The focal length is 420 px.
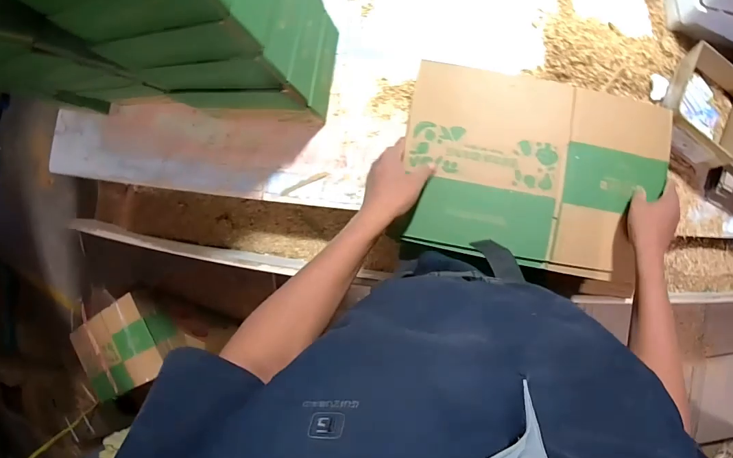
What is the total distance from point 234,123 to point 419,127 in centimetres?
38.9

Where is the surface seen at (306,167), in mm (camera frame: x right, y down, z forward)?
(-109, -110, 757)

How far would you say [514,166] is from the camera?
0.591 m

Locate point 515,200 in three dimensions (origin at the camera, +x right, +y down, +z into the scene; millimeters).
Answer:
(321, -58, 871)

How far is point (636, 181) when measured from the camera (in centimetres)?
55.1

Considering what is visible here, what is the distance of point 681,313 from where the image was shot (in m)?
1.115

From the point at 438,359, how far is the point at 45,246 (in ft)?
7.464

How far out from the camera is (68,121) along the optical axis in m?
0.869

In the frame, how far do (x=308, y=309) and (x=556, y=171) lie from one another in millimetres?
407

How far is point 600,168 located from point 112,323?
1.356m

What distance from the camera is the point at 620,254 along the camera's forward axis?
0.558 m

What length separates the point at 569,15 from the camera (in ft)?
2.149

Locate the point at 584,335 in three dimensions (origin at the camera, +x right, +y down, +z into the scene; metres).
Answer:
(0.152, 0.080, 0.266)

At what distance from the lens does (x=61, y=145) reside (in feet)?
2.876

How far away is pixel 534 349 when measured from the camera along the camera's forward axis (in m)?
0.251

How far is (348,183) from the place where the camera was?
0.744 metres

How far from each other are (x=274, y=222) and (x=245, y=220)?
7.2 centimetres

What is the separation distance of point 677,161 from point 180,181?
99.8 cm
